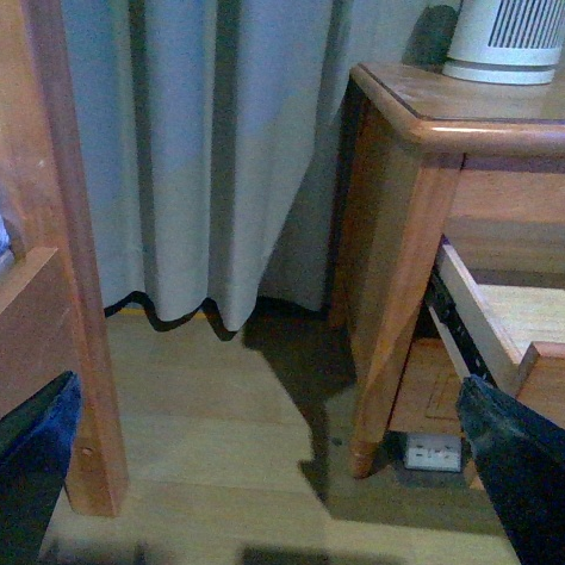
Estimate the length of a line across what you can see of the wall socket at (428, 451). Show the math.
True span ≈ 8.3 cm
Edge pixels: (404, 450), (460, 454)
Span in the image = sqrt((460 - 404)^2 + (454 - 450)^2) = 56 px
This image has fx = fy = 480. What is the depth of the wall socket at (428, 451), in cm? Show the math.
Depth = focal length * true span / span in the image = 480 * 8.3 / 56 = 71.1 cm
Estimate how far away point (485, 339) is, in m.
0.359
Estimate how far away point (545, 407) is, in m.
0.311
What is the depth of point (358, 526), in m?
0.617
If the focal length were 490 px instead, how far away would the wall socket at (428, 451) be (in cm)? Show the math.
Depth = focal length * true span / span in the image = 490 * 8.3 / 56 = 72.6 cm
